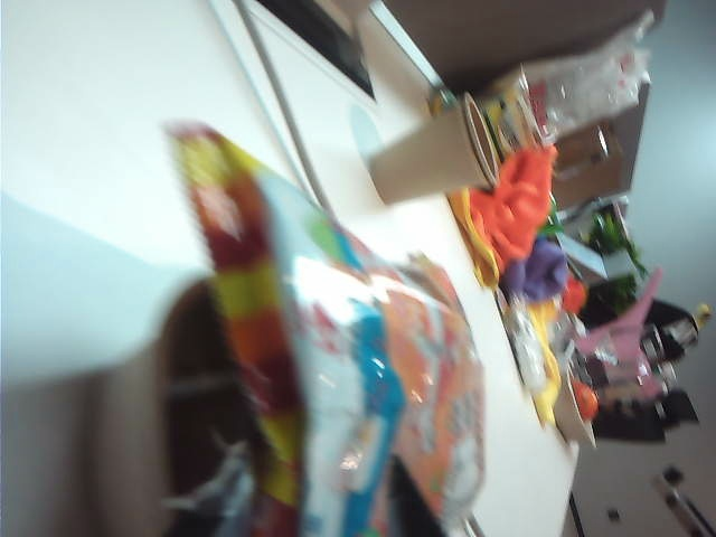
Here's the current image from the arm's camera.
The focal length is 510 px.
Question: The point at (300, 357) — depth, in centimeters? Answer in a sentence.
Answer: I'd say 11.6 cm.

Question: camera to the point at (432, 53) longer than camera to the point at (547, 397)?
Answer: no

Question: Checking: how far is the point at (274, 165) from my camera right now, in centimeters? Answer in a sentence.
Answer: It's 31.7 cm away.

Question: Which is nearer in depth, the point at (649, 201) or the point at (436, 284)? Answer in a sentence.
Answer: The point at (436, 284) is nearer.

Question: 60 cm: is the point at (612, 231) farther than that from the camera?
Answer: yes

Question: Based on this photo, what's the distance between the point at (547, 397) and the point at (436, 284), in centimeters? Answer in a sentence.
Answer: I'd say 74.8 cm.

